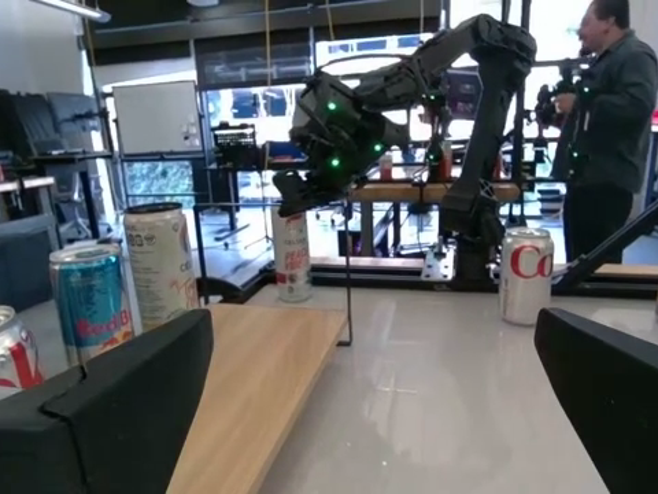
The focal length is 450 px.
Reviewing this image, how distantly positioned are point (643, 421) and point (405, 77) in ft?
1.836

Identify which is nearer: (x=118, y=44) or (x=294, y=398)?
(x=294, y=398)

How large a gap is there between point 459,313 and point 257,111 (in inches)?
150.41

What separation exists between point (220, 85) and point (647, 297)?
412.6 centimetres

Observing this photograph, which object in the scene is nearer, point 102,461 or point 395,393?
point 102,461

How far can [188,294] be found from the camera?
0.447 metres

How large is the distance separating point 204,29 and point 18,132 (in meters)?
1.973

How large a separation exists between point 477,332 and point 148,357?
0.570m

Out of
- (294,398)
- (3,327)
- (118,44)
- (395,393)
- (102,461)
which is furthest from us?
(118,44)

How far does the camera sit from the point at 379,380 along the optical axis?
0.492 meters

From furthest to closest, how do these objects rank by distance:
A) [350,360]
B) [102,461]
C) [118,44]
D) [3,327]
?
[118,44]
[350,360]
[3,327]
[102,461]

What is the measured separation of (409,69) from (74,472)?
1.945 feet

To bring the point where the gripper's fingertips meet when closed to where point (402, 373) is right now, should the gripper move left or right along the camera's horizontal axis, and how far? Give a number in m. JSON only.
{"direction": "right", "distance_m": 0.072}

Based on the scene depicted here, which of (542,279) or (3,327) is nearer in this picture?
(3,327)

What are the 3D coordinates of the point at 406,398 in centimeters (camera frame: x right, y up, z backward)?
(8.0, -15.8, -45.8)

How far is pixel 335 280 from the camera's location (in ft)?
2.564

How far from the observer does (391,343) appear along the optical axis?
1.874ft

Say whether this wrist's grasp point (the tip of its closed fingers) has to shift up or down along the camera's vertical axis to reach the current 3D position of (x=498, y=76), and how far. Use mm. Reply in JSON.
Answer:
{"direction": "up", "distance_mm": 272}

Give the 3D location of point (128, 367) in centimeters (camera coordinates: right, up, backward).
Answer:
(-3.4, -2.0, -7.4)

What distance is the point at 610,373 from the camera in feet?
0.265

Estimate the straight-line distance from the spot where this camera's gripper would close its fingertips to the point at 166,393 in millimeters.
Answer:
50

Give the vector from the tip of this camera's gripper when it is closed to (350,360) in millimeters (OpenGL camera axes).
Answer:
(15, -117, -429)

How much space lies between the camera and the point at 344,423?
1.389 ft

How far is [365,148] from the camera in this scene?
0.573m

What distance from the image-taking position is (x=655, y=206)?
0.633 meters

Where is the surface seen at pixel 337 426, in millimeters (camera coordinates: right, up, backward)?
(8, -170, -419)

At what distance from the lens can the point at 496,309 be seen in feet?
2.168
